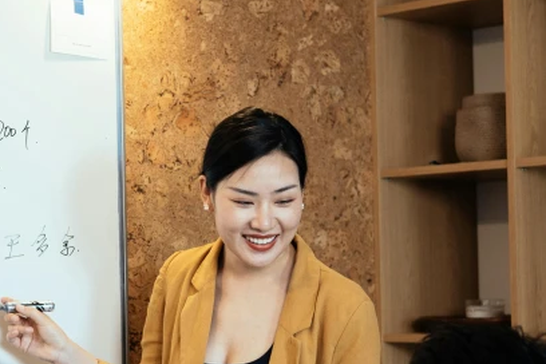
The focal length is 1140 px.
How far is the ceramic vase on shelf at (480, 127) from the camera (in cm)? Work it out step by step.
Opposite edges: (480, 93), (480, 161)
Real span ≈ 17.8 cm
Span in the image = 161 − 93 = 68 px
Distance = focal length × real span / span in the image = 1140 × 17.8 / 68 = 298.4 cm
